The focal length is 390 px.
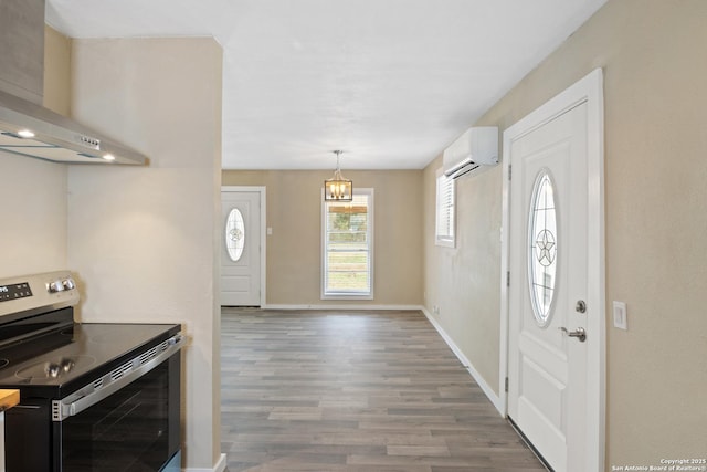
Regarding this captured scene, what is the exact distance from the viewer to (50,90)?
201 cm

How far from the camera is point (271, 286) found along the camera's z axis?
22.5ft

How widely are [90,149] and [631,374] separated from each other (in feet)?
7.81

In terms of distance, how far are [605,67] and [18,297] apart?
109 inches

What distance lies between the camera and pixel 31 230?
191 cm

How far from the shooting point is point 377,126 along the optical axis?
12.8 ft

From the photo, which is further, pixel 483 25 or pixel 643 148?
pixel 483 25

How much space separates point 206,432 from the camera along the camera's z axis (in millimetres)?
2131

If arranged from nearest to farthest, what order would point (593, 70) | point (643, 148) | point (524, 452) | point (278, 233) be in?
1. point (643, 148)
2. point (593, 70)
3. point (524, 452)
4. point (278, 233)

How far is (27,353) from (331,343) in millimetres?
3549

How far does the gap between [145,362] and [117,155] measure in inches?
37.0

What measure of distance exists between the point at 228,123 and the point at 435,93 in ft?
6.72

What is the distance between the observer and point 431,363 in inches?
164

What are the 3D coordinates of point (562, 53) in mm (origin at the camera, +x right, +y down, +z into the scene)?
(1144, -996, 2148)

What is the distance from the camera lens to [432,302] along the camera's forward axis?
5973mm

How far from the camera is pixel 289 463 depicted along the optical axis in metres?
2.38

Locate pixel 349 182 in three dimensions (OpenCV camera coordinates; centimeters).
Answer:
(-5, -70, 517)

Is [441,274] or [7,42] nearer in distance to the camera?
[7,42]

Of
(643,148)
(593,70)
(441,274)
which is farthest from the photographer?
(441,274)

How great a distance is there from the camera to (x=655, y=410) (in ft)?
4.83

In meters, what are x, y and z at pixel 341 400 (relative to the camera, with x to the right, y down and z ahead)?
(-0.10, 1.35, 3.24)

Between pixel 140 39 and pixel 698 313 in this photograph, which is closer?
pixel 698 313

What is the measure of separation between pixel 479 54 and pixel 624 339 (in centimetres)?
170
